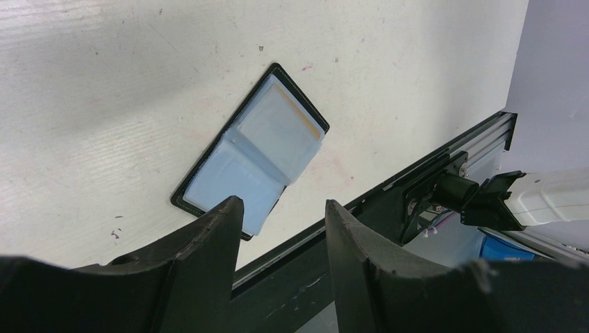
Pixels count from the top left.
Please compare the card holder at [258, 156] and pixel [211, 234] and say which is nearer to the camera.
pixel [211, 234]

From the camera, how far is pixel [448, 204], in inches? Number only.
20.5

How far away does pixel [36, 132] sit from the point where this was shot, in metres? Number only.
0.194

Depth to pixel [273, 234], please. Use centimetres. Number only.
35.4

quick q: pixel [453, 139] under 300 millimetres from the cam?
no

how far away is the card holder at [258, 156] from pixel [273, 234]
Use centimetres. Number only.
11.0

